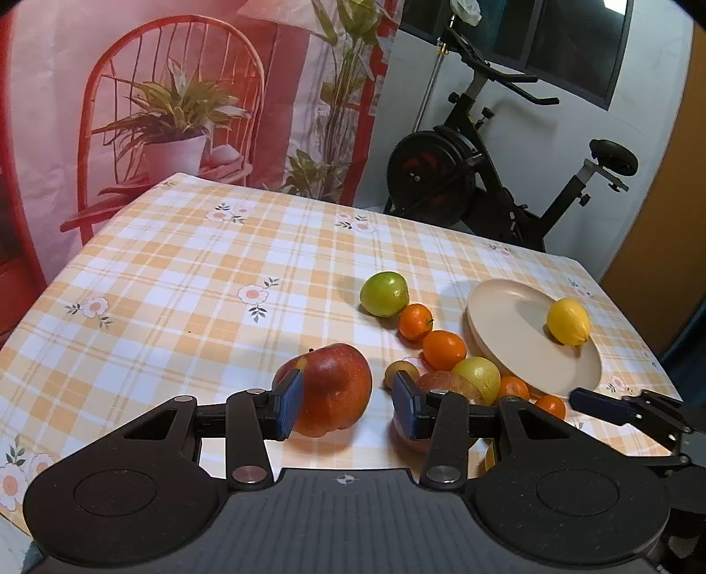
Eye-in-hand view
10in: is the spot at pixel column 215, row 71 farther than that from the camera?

yes

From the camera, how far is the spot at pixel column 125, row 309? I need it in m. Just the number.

0.26

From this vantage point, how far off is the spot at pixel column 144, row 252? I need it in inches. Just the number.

13

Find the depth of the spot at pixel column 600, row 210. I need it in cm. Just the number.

108

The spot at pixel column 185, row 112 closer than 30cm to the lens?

no

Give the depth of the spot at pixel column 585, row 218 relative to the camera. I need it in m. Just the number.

1.15

